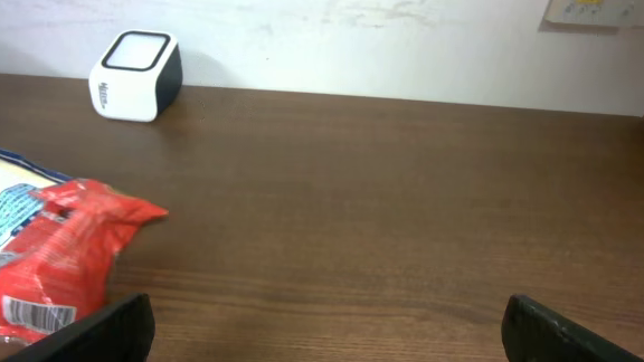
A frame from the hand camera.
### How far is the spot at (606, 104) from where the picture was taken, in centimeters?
61.3 cm.

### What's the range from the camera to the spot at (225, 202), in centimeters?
37.3 cm.

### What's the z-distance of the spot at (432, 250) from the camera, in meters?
0.336 m.

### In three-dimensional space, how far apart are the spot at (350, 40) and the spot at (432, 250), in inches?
14.5 in.

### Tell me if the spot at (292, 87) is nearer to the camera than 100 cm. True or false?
True.

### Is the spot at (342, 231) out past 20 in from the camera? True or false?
False.

